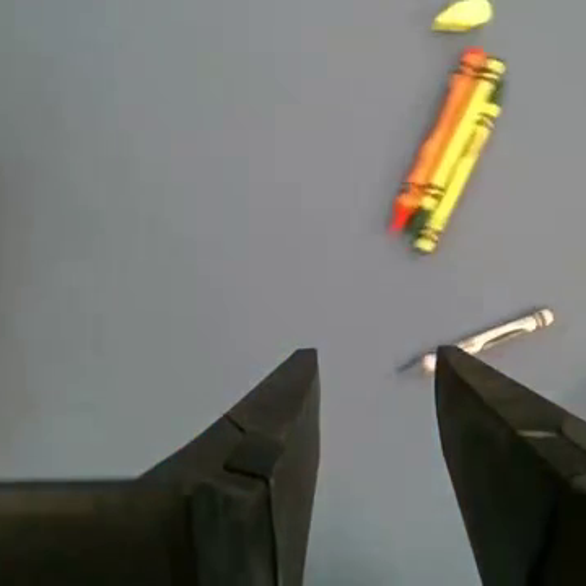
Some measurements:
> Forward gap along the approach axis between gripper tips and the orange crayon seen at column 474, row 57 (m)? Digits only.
0.173
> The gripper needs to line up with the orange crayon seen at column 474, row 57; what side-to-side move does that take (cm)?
5.8 right
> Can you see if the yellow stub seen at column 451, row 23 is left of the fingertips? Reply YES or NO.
NO
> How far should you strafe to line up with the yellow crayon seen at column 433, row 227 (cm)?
4.1 right
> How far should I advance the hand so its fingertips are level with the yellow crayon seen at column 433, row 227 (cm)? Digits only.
15.6
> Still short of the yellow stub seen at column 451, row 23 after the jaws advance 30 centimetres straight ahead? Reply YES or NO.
NO
